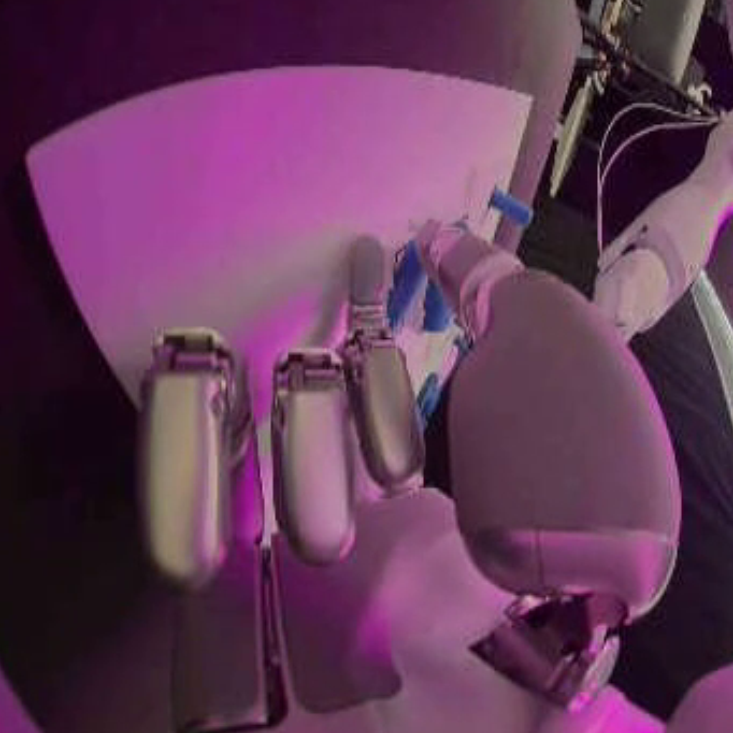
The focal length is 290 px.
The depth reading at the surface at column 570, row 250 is 1565 mm.
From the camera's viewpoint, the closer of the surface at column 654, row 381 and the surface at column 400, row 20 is the surface at column 400, row 20.
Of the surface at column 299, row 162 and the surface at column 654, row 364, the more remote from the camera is the surface at column 654, row 364.
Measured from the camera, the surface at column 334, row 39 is 70 mm away.
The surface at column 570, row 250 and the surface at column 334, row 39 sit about 2108 mm from each other.
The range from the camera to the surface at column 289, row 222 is 95 mm.
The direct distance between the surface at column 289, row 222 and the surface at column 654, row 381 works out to 1923 mm.
